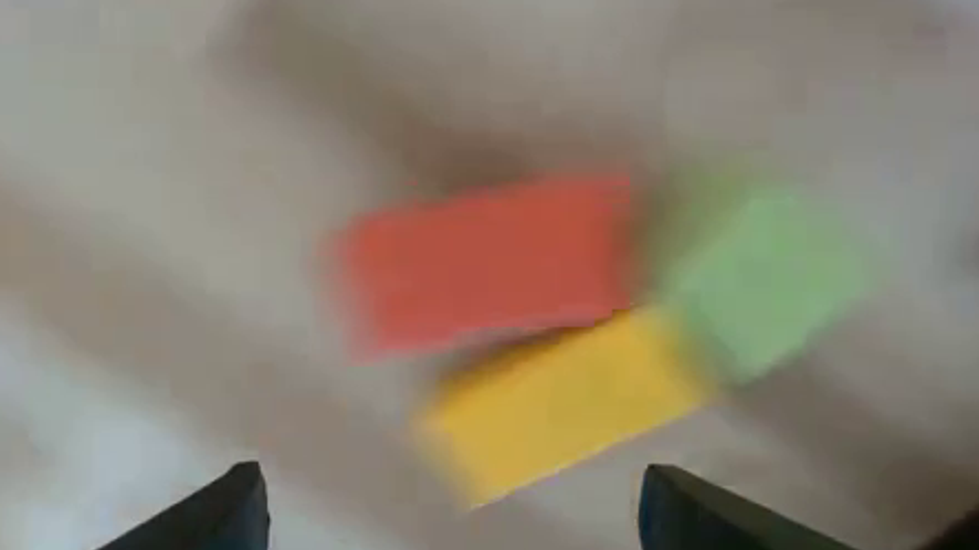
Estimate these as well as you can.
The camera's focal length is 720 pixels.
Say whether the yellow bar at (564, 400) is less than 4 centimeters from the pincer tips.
No

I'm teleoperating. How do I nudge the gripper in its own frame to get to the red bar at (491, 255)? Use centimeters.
Right by 1.0 centimeters, up by 2.8 centimeters, forward by 5.0 centimeters

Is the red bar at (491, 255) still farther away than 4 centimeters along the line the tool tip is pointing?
Yes

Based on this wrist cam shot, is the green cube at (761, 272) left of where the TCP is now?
No

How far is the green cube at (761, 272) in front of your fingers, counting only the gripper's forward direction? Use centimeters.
Around 6.1 centimeters

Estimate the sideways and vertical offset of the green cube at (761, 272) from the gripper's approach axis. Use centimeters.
Right by 7.1 centimeters, up by 2.2 centimeters

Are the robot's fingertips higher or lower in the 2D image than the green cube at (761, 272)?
Lower

